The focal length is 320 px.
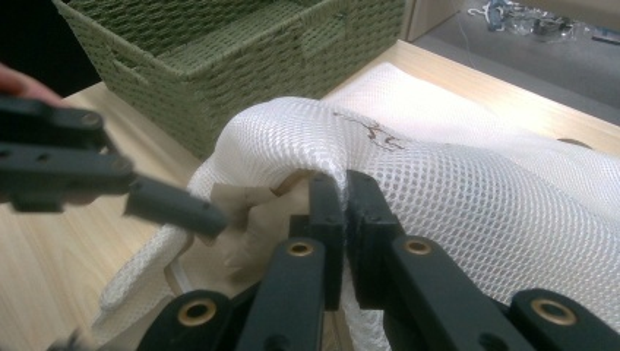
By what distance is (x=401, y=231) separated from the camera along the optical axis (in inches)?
3.05

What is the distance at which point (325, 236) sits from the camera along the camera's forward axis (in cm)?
7.8

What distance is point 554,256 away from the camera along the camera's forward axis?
0.148 metres

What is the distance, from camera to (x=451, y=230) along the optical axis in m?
0.131

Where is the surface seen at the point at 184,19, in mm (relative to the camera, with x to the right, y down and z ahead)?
(-186, -233, 474)

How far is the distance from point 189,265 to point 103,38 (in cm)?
28.1

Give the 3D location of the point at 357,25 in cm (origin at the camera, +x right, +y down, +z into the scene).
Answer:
(6.0, -18.7, 39.6)

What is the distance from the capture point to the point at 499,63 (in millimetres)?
1776

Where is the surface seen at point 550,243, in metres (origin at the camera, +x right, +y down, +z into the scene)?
(0.113, 0.032, 0.147)

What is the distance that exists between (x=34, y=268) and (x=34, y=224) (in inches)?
1.97

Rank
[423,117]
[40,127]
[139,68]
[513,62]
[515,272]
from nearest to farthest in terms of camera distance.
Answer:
[40,127], [515,272], [139,68], [423,117], [513,62]

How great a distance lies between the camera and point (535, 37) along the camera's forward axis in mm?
1934

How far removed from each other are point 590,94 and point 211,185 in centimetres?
209.7

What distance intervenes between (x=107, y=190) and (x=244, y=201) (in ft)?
0.200

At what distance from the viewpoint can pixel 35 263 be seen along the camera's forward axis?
28.2 centimetres

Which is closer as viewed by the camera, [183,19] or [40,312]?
[40,312]

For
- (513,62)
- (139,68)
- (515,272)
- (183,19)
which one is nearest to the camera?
(515,272)

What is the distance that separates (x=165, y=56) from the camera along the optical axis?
474mm

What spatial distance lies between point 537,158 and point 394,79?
0.652 feet

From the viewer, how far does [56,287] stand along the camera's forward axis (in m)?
0.270

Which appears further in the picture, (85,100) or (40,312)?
(85,100)

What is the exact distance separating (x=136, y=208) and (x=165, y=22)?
414 millimetres
